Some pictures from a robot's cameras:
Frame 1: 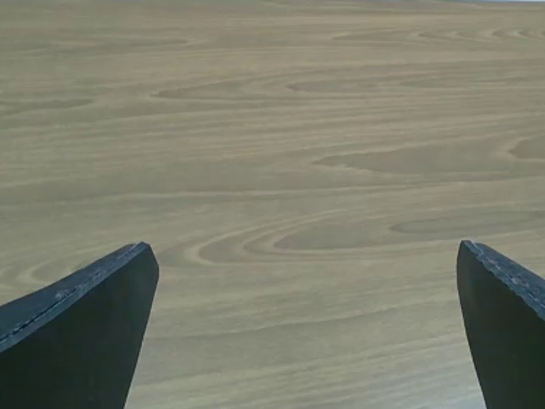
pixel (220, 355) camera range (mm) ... 372
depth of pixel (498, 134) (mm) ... 512
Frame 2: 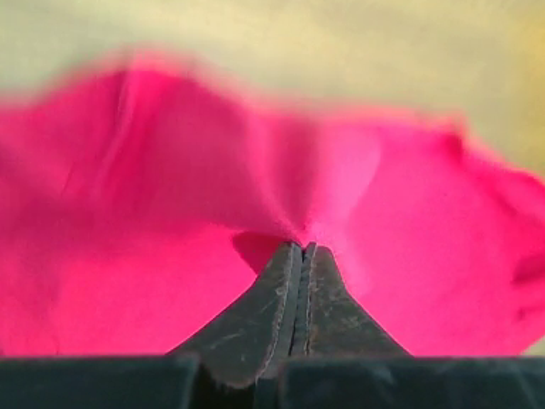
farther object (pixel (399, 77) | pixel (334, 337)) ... pixel (399, 77)
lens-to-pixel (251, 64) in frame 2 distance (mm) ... 358
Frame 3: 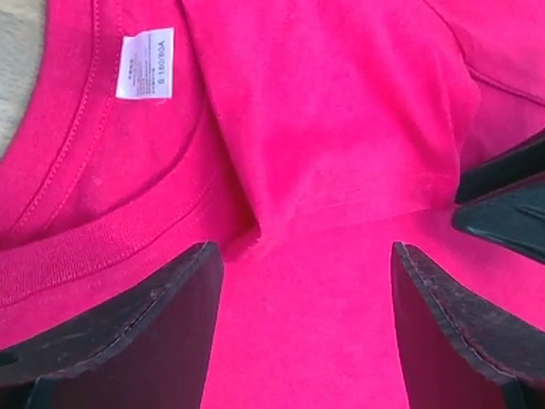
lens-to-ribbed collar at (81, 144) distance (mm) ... 219
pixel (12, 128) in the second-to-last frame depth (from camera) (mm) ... 265
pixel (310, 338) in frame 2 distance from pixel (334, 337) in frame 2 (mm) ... 4
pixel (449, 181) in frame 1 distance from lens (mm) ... 473
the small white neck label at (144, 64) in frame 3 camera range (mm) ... 211
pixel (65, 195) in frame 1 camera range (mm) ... 434
